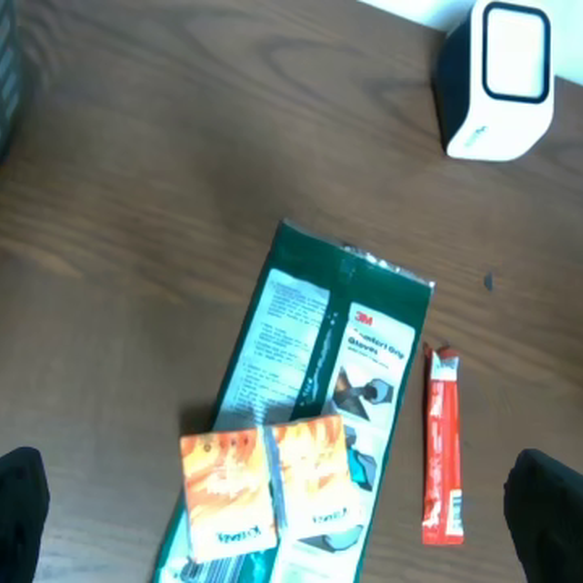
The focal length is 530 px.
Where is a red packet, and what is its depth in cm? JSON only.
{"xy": [442, 491], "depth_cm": 39.8}
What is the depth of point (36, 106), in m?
0.41
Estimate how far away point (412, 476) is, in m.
0.41
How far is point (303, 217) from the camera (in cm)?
44.5
